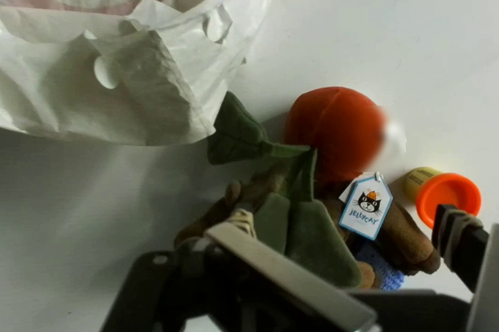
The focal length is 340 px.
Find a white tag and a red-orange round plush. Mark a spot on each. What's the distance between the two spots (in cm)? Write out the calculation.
White tag: at (366, 205), depth ≈ 28.7 cm
Red-orange round plush: at (334, 124), depth ≈ 25.4 cm
Offset across the image ≈ 7.3 cm
Depth offset = 28.7 - 25.4 = 3.3 cm
Total distance = √(offset across the image² + depth offset²) = √(7.3² + 3.3²) = 8.0 cm
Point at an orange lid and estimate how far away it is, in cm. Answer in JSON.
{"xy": [450, 196], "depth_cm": 28.6}
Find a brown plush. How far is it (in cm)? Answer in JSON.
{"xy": [406, 230], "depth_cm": 29.5}
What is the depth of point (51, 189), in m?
0.32
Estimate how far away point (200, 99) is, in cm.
20.8
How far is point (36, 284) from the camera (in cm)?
34.4
